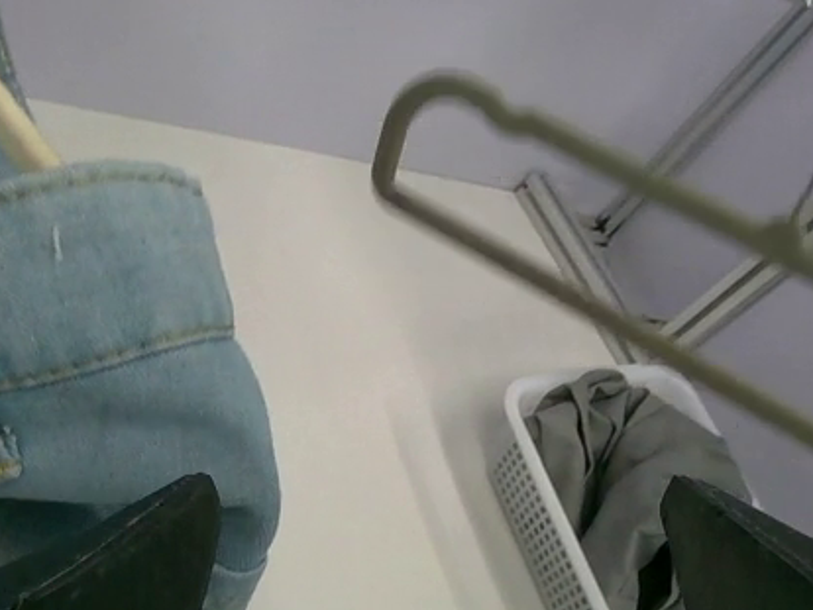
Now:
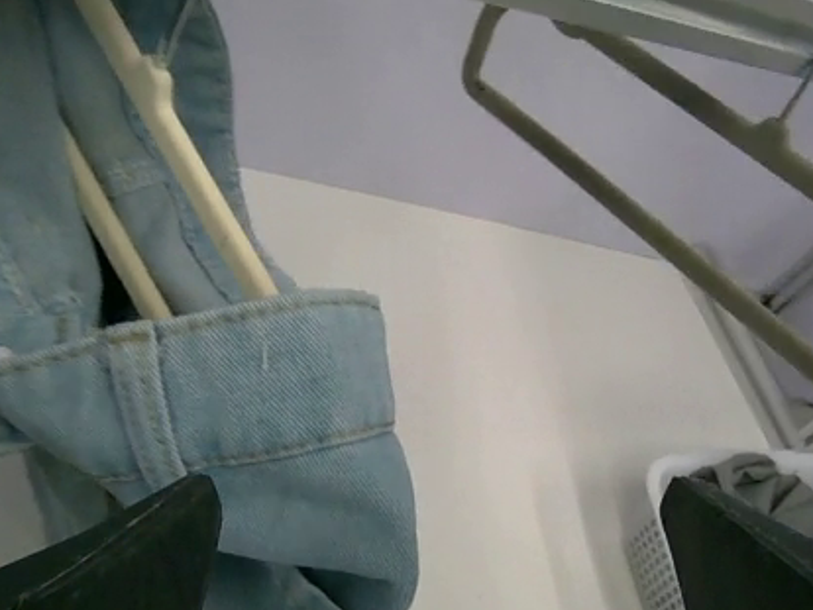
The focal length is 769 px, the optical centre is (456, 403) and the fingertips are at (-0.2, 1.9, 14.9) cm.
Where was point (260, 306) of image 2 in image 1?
[43, 181]
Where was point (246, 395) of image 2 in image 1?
[38, 294]
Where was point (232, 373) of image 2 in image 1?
[15, 267]
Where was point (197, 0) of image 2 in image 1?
out of view
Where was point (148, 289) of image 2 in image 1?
out of view
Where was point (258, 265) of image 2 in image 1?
[38, 140]
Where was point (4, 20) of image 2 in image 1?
out of view
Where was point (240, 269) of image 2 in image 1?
[13, 141]
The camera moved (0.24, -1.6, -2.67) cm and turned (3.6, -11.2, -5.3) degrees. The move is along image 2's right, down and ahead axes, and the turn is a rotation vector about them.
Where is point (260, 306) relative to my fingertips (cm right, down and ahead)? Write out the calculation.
Same point in image 1: (43, 181)
Lens distortion: small
Corrected for the turn = (43, 181) rotated by (-3.6, 11.2, 5.3) degrees = (243, 220)
Shift in y = 220 - 306 = -86 px
Pixels from centre = 220 - 403 = -183 px
Depth = (focal length * move down - pixels from centre * move ahead) / shift = (769 * (-1.6) - (-183) * (-2.67)) / (-86) = (-1230.4 - 488.61) / (-86) = -1719.01 / (-86) = 20.0 cm
Right of the camera = (x - centre x) * depth / focal length = (260 - 456) * 20.0 / 769 = -5.1 cm
Down from the camera = (y - centre y) * depth / focal length = (306 - 403) * 20.0 / 769 = -2.5 cm
From the fingertips = (right, down, depth) - fingertips = (-5.1, -2.5, 20.0) - (-0.2, 1.9, 14.9) = (-4.9, -4.4, 5.1) cm
Is that point where the fingertips would close? no
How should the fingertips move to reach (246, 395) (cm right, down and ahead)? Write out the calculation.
Same point in image 1: (38, 294)
Lens distortion: small
Corrected for the turn = (38, 294) rotated by (-3.6, 11.2, 5.3) degrees = (227, 321)
Shift in y = 321 - 395 = -74 px
Pixels from centre = 321 - 403 = -82 px
Depth = (focal length * move down - pixels from centre * move ahead) / shift = (769 * (-1.6) - (-82) * (-2.67)) / (-74) = (-1230.4 - 218.94) / (-74) = -1449.34 / (-74) = 19.6 cm
Right of the camera = (x - centre x) * depth / focal length = (246 - 456) * 19.6 / 769 = -5.4 cm
Down from the camera = (y - centre y) * depth / focal length = (395 - 403) * 19.6 / 769 = -0.2 cm
From the fingertips = (right, down, depth) - fingertips = (-5.4, -0.2, 19.6) - (-0.2, 1.9, 14.9) = (-5.2, -2.1, 4.7) cm
Is that point where the fingertips would close? no
